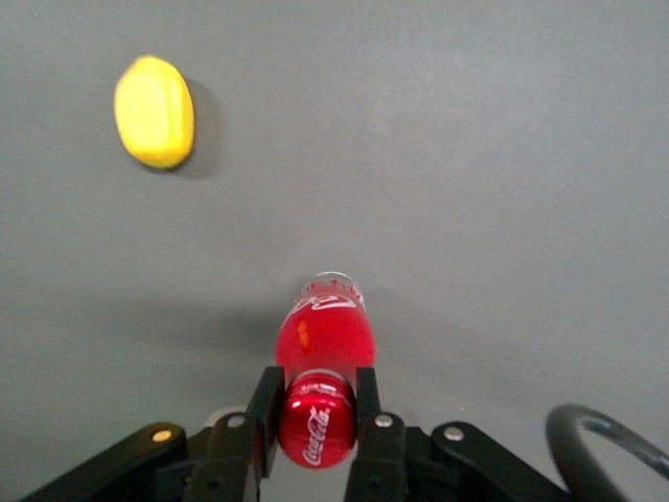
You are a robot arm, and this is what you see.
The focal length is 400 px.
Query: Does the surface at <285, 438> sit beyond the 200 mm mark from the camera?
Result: No
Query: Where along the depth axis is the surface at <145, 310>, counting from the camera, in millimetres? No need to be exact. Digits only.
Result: 359
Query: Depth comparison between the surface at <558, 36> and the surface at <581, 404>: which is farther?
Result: surface at <581, 404>
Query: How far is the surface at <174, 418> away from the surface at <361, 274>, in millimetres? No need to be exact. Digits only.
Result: 222
